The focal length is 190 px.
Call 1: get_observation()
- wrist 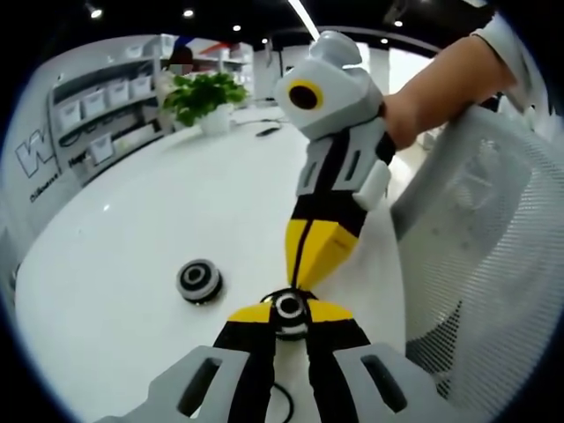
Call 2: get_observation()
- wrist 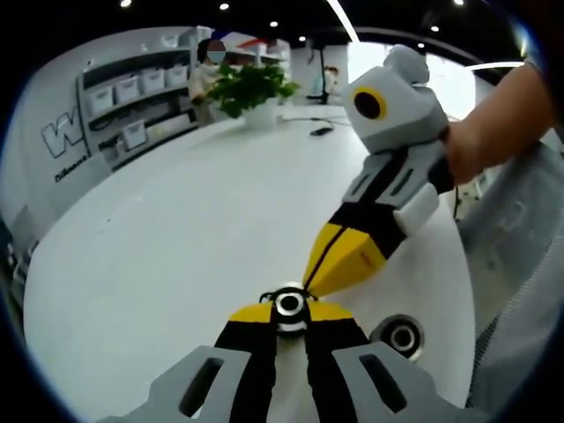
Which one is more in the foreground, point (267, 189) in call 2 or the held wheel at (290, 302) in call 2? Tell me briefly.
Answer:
That would be the held wheel at (290, 302) in call 2.
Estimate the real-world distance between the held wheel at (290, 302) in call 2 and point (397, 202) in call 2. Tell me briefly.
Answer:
Somewhere around 3.8 inches.
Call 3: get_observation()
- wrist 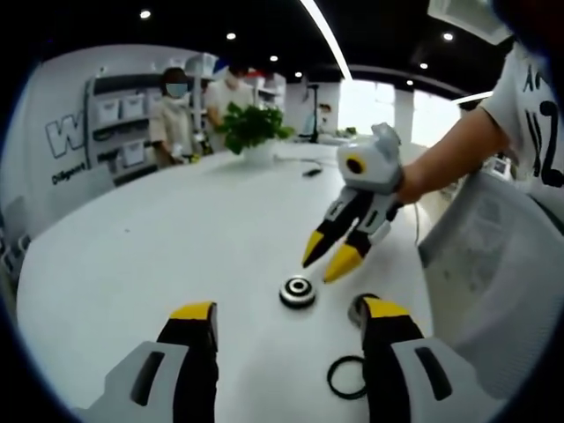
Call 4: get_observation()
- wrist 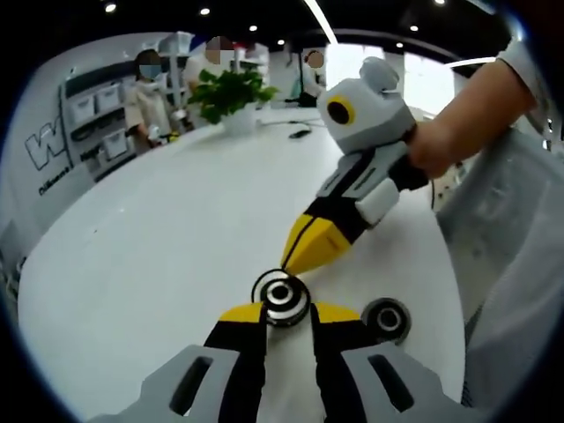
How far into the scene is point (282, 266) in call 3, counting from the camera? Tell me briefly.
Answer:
Roughly 10.2 inches from the viewpoint.
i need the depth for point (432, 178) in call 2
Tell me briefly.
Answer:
It's 3.3 inches away.
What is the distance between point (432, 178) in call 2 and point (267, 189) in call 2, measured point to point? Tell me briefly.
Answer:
9.3 inches or so.
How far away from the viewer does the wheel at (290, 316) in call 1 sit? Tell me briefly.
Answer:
Looks like 4.5 inches.
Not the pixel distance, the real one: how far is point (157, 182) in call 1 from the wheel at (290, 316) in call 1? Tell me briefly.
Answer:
Straight line: 16.2 inches.
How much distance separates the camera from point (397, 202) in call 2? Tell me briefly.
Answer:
It's about 3.7 inches away.
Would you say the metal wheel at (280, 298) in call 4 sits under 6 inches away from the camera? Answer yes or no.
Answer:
Yes.
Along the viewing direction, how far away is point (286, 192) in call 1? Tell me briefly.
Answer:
Roughly 10.9 inches from the viewpoint.
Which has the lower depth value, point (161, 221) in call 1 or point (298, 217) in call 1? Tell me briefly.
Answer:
That would be point (298, 217) in call 1.
